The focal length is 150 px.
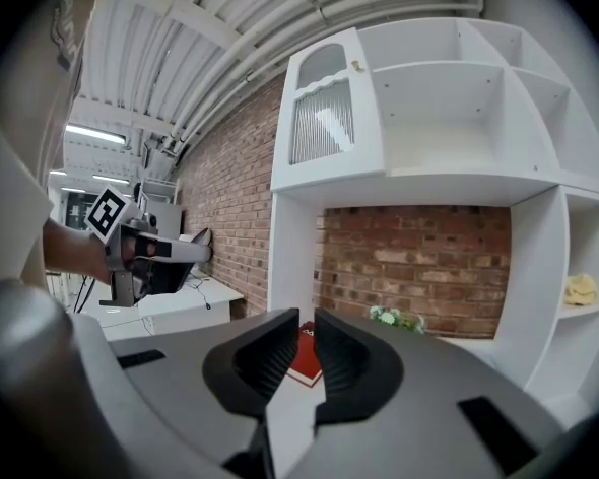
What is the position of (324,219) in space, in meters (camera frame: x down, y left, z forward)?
(-0.089, -0.112, 0.675)

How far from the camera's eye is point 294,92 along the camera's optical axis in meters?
0.38

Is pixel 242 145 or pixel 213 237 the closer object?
pixel 242 145

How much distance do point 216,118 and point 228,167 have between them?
107.9 centimetres

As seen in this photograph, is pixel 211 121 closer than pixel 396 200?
No

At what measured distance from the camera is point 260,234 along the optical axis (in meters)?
0.93

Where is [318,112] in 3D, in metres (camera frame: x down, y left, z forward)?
(-0.349, -0.049, 0.340)

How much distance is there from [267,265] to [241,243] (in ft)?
0.99

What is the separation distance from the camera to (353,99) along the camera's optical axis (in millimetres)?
273

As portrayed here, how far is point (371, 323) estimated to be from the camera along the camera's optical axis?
0.08 meters

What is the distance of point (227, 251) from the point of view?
3.765 ft

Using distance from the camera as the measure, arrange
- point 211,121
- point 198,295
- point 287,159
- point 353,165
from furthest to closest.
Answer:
1. point 211,121
2. point 198,295
3. point 287,159
4. point 353,165

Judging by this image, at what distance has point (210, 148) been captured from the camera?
1.55 metres

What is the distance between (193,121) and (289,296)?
2331 mm

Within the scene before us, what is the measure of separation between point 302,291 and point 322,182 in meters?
0.41

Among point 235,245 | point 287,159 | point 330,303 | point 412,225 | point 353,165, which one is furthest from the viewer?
point 235,245

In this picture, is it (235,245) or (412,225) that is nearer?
(412,225)

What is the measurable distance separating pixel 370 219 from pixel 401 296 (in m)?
0.32

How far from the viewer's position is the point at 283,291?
0.47 metres

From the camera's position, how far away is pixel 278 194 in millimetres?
432

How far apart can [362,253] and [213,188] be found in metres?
1.48

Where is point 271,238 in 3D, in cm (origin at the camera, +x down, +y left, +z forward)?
(-0.1, 8.0, 43.2)

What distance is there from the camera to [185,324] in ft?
2.18
